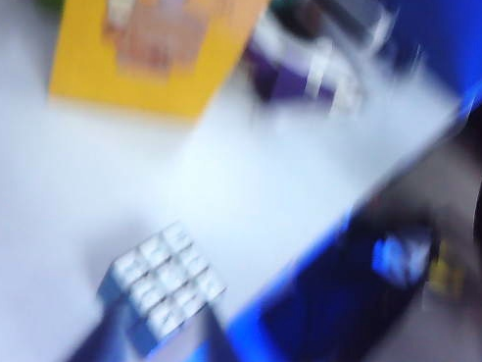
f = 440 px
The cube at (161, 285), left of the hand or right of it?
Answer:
left
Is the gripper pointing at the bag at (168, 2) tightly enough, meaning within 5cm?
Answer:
yes
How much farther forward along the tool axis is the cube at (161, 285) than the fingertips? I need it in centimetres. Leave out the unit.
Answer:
13.8
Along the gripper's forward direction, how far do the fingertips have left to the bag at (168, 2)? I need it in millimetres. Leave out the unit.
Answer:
286
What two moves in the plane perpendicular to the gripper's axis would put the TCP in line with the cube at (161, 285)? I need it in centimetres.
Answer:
left by 2.1; down by 14.8
